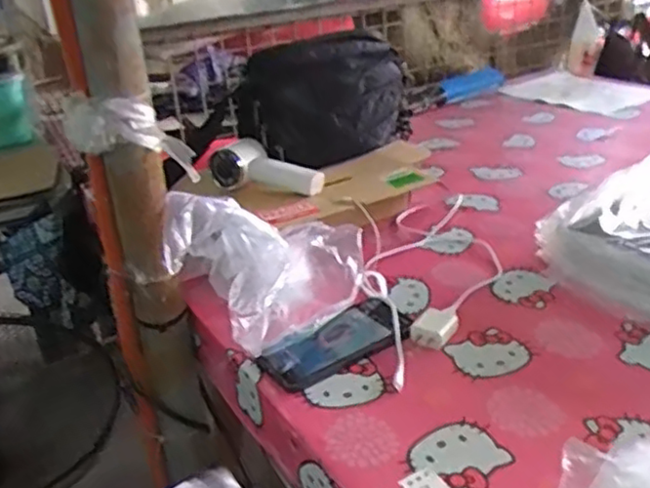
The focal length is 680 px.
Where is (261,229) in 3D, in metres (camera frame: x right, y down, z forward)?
(-0.075, -0.017, 0.802)

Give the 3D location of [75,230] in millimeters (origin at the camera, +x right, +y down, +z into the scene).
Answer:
(-433, -23, 1184)

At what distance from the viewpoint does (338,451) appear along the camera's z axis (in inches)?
23.29

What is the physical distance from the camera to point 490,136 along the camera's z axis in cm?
126.8

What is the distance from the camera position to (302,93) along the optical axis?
38.52 inches

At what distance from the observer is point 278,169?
94.1 cm

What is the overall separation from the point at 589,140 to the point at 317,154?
56.9cm

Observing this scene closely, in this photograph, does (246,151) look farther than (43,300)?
No

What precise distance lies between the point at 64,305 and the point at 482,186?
0.735 metres

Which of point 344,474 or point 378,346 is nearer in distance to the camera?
point 344,474

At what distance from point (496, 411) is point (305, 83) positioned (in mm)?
550

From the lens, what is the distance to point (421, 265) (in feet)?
2.859

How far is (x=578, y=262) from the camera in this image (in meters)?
0.779

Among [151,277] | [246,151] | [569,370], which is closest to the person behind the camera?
[569,370]

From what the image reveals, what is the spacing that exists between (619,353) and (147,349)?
1.841 feet

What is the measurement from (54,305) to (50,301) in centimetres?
1.3

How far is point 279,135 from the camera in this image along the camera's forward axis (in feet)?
3.216

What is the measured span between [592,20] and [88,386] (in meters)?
1.487

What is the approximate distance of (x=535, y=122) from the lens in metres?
1.346

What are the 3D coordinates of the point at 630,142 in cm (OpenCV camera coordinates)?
(56.1, -18.7, 125.0)

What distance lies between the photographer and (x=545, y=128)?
1.320 m

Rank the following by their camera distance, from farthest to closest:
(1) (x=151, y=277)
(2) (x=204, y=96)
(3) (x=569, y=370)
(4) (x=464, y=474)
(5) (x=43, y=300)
(2) (x=204, y=96) → (5) (x=43, y=300) → (1) (x=151, y=277) → (3) (x=569, y=370) → (4) (x=464, y=474)
